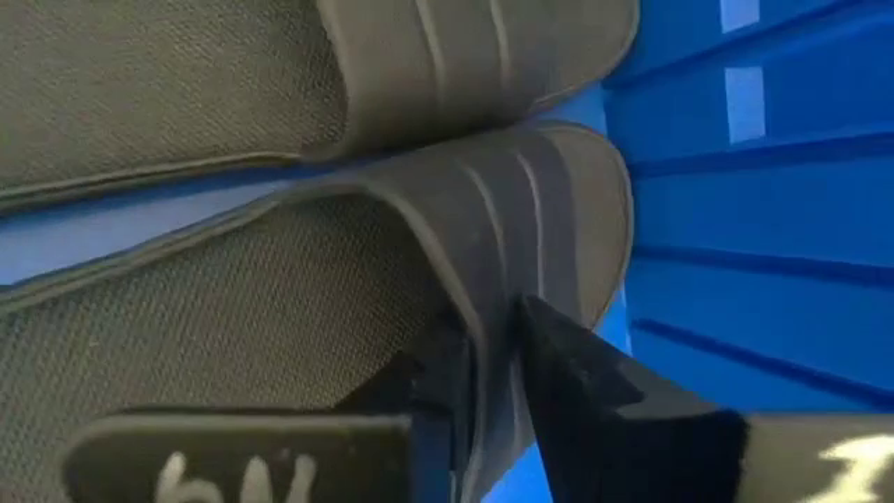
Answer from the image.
- tool-frame move to the dark slide @ x=249, y=313 (centimeters; count right and up and forward as positive): (-6.0, +0.1, +0.5)
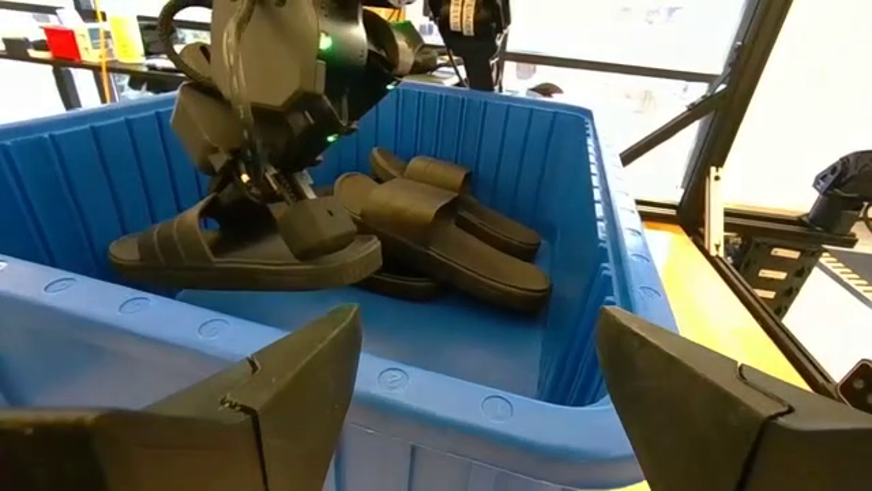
- tool-frame move to the bin @ x=483, y=415 (centimeters; positive means right and up and forward): (+0.2, -2.9, +0.2)
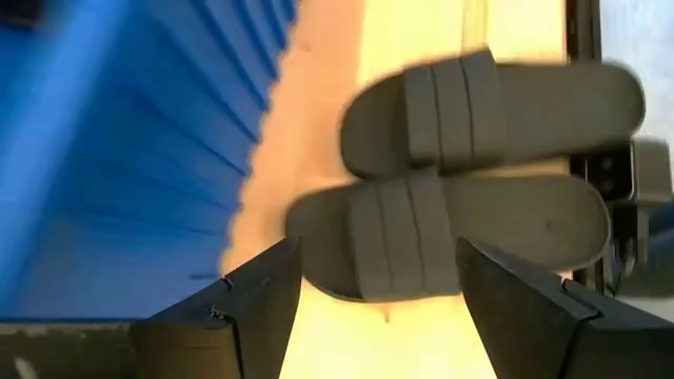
- tool-frame move to the dark slide @ x=467, y=114 (centimeters; use signs: + is right and up and forward): (+8.2, +2.5, +15.8)
